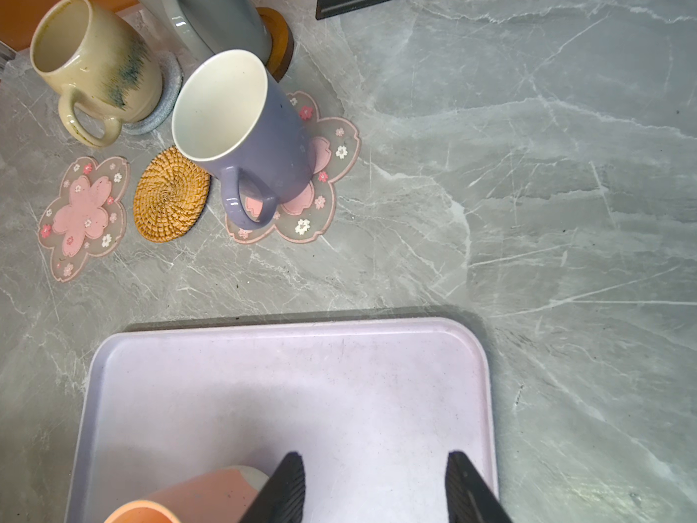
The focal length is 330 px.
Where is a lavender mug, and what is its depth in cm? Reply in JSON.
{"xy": [241, 94], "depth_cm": 28.3}
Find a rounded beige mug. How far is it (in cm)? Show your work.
Position in the image: (89, 55)
Opposite edges: (58, 93), (137, 33)
Size in pixels = sqrt((137 - 58)^2 + (93 - 33)^2) = 99 px
Actual size: about 9.7 cm
Depth = focal length * actual size / size in pixels = 330 * 9.7 / 99 = 32.3 cm
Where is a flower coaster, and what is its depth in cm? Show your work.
Position in the image: (83, 220)
Opposite edges: (54, 276), (119, 157)
Size in pixels = sqrt((119 - 54)^2 + (276 - 157)^2) = 136 px
Actual size: about 15.6 cm
Depth = focal length * actual size / size in pixels = 330 * 15.6 / 136 = 37.9 cm
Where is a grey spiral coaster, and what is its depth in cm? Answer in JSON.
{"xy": [172, 75], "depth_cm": 40.7}
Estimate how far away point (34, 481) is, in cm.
34.7
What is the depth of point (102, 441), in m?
0.327
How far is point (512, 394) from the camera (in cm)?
22.9
